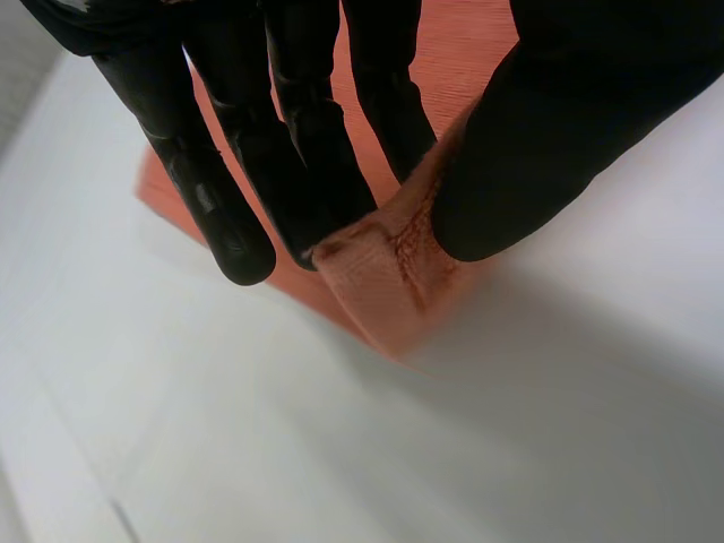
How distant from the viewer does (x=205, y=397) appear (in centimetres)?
25.8

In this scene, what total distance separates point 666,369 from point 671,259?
0.036m

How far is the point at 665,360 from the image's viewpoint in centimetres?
14.3

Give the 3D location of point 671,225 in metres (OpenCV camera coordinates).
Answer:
(0.103, -0.017, 0.147)

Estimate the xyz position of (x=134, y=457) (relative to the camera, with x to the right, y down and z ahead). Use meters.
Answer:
(-0.147, 0.117, 0.282)

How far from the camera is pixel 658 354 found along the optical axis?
5.66 inches

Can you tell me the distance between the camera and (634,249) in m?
0.152

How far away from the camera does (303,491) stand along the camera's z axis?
0.209m

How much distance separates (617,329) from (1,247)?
1.921 ft

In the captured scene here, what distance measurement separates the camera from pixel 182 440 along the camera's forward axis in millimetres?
261

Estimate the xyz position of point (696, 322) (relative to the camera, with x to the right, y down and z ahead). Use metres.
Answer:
(0.106, 0.015, 0.140)

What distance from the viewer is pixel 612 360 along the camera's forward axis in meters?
0.150

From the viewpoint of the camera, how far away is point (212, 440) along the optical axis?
9.78 inches

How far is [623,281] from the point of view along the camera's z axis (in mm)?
152
